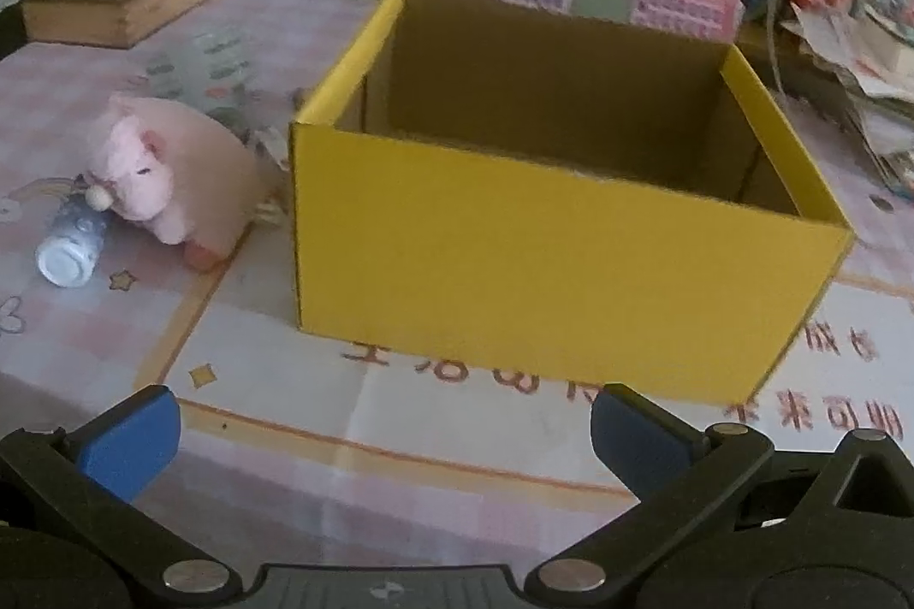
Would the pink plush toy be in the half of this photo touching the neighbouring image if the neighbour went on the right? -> no
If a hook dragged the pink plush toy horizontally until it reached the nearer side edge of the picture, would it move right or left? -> left
